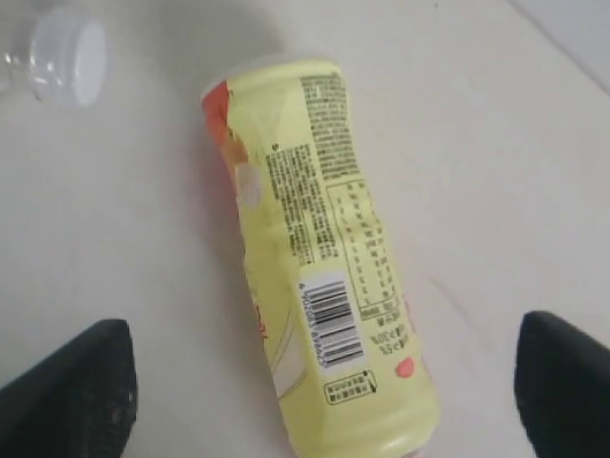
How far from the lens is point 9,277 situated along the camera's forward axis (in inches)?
10.46

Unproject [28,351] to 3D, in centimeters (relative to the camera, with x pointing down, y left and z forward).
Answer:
(5.5, 12.4, 26.5)

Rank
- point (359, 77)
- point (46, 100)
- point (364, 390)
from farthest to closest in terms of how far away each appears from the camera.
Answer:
point (359, 77) → point (46, 100) → point (364, 390)

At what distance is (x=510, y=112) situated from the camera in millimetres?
293

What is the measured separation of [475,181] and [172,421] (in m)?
0.19

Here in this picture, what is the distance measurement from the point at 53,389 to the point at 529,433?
3.49 inches

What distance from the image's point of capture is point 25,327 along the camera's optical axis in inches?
10.44

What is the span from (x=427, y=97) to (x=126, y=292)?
17.7 cm

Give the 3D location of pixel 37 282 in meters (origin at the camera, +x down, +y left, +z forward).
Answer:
(0.024, 0.122, 0.267)

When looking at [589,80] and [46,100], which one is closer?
[46,100]

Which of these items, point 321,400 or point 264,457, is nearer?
point 321,400

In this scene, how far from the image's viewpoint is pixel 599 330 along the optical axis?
28.9cm

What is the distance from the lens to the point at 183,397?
26.9 centimetres

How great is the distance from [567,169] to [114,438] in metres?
0.26

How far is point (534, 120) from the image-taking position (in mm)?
293

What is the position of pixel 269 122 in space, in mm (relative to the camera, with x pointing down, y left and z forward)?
(-42, 14, 224)

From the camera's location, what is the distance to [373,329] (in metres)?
0.22

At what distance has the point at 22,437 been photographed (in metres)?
0.08

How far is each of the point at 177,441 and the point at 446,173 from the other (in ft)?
0.60

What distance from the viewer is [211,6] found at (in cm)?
28.3

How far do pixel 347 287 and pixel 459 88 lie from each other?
0.445ft

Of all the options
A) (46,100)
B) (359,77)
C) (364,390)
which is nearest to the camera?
(364,390)

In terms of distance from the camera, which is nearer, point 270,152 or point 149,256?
point 270,152
